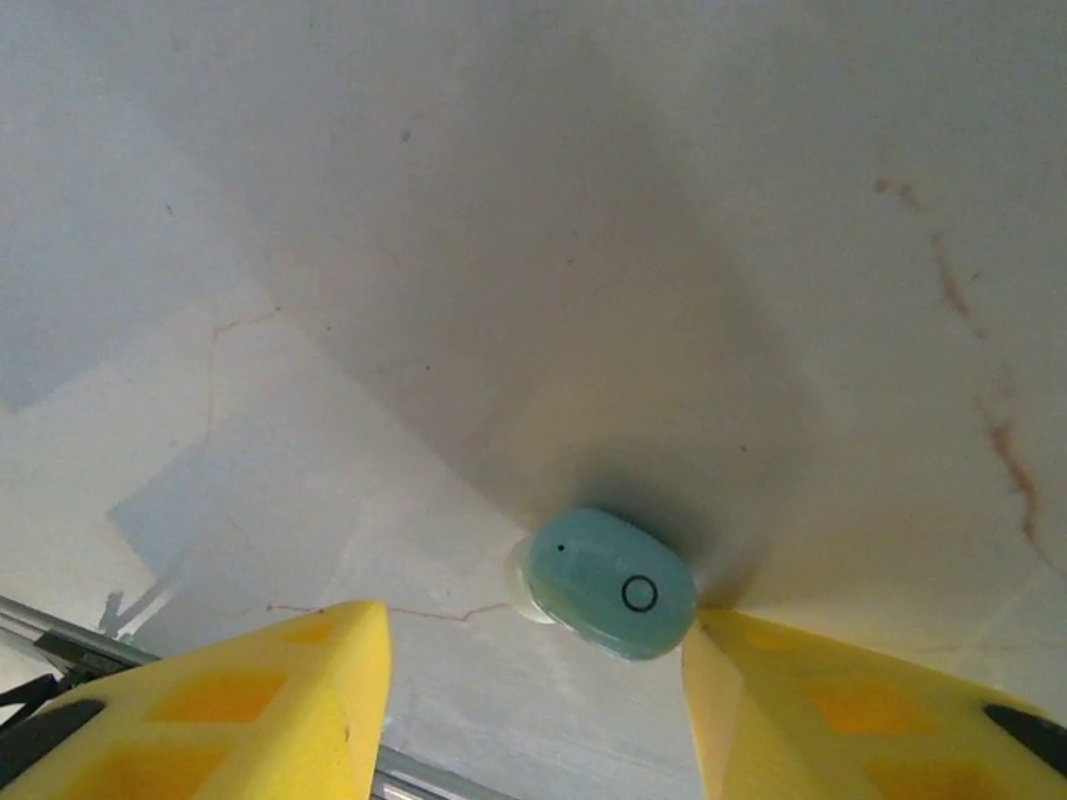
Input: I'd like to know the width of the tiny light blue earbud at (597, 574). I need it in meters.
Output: 0.015 m
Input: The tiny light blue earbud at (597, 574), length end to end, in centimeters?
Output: 2.1 cm
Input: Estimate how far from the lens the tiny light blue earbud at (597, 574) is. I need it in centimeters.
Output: 7.8 cm
